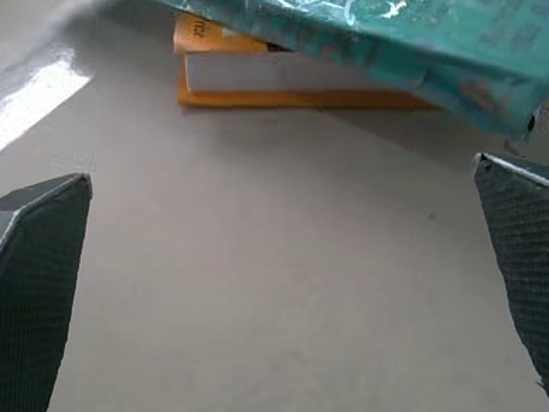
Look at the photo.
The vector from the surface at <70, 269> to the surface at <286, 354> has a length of 3 in.
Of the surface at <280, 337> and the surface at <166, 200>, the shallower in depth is the surface at <280, 337>.
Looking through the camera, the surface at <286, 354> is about 6 in away.
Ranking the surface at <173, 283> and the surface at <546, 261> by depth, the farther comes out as the surface at <173, 283>.
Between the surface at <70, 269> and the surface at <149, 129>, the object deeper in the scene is the surface at <149, 129>.
